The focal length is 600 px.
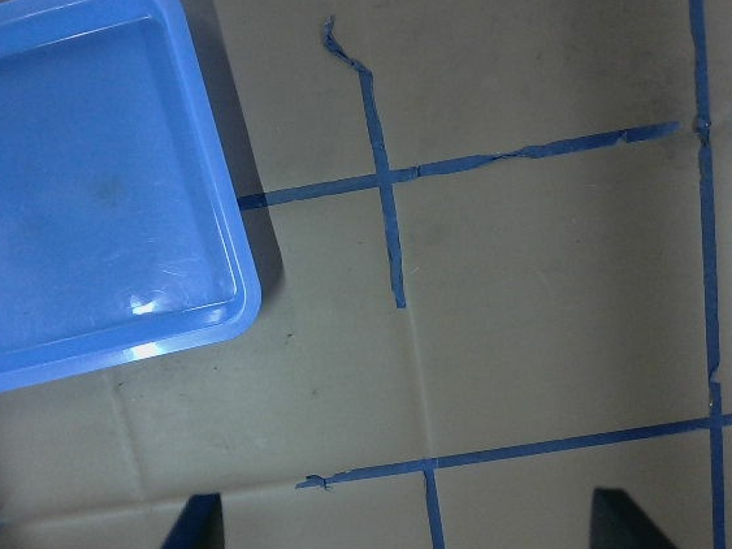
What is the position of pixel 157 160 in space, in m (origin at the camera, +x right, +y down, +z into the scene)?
(-0.157, -0.086, 0.457)

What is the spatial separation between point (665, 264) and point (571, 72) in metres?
0.163

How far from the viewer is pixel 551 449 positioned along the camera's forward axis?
1.645 ft

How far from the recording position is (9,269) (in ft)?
1.559

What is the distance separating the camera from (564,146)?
0.451m

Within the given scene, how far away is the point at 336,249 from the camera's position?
46.9 centimetres

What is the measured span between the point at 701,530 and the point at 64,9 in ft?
2.106

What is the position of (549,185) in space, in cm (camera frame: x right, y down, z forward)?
(13.7, -6.7, 45.7)

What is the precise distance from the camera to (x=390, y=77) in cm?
44.3

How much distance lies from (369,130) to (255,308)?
157 millimetres

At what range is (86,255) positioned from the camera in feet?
1.549

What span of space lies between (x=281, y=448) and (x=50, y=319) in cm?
21.5

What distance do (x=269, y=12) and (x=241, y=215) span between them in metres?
0.147

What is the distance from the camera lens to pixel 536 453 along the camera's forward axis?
0.503 meters

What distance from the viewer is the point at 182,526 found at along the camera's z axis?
12.6cm

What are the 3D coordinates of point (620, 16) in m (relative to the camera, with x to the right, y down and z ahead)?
(0.180, -0.183, 0.433)

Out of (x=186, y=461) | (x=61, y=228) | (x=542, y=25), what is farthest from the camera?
(x=186, y=461)

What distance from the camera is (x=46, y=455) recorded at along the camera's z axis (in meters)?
0.509

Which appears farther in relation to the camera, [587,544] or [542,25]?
[587,544]

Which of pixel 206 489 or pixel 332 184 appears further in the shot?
pixel 206 489

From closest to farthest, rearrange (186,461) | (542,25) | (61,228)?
(542,25), (61,228), (186,461)

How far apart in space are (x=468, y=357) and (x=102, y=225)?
306 millimetres

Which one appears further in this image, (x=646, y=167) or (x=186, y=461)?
(x=186, y=461)
